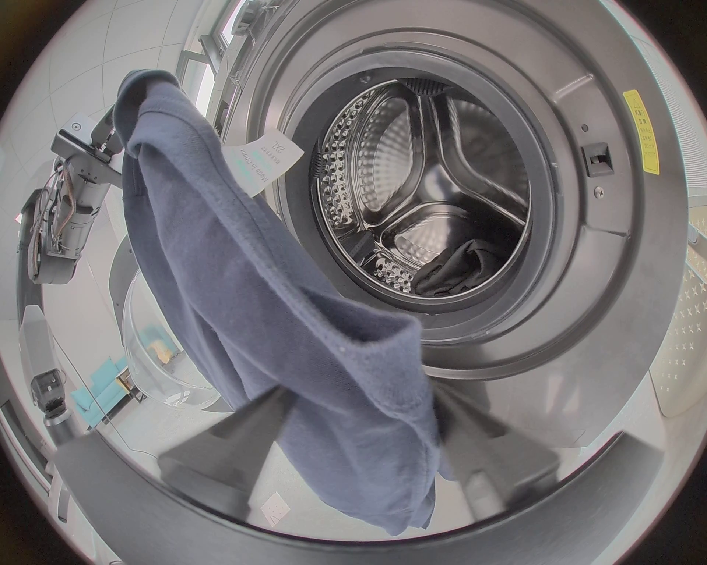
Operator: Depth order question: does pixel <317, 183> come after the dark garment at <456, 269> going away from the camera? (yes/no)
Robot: yes
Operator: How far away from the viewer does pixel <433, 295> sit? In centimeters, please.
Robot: 28
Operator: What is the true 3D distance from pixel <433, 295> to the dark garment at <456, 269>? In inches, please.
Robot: 2
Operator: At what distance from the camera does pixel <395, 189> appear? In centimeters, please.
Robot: 44
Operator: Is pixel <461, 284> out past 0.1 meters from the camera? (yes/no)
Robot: yes
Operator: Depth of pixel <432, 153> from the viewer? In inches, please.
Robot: 13
